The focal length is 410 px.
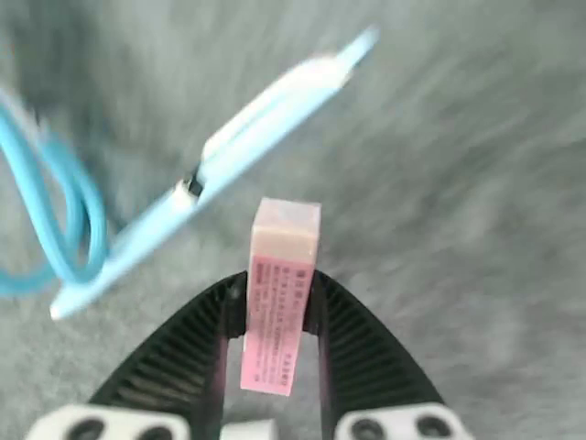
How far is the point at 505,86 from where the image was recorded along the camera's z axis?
13.4 centimetres

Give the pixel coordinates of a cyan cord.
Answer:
(72,211)

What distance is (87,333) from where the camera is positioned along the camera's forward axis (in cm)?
17.0

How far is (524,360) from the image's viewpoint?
0.175 m

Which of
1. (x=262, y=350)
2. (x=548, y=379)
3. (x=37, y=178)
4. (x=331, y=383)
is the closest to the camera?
(x=331, y=383)

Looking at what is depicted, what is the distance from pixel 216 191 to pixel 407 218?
0.228 ft

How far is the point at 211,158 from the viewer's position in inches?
5.37

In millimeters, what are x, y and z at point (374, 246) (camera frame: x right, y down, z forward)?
(27, 10, 156)

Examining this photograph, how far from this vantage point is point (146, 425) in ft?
0.234

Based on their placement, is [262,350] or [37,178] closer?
[37,178]

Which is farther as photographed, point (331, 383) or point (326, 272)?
point (326, 272)

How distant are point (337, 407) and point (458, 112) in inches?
4.01

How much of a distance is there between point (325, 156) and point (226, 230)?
0.046 m

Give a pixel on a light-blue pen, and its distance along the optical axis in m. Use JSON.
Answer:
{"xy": [230, 175], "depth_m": 0.139}

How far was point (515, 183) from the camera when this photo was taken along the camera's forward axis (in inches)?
5.75

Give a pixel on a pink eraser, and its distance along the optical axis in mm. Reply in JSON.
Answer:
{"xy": [279, 293], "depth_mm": 117}

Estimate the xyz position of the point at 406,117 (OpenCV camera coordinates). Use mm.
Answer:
(35, -34, 138)

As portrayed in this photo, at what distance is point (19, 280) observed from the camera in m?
0.134

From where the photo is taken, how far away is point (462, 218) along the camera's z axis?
0.151 meters

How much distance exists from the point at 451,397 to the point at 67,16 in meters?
0.204
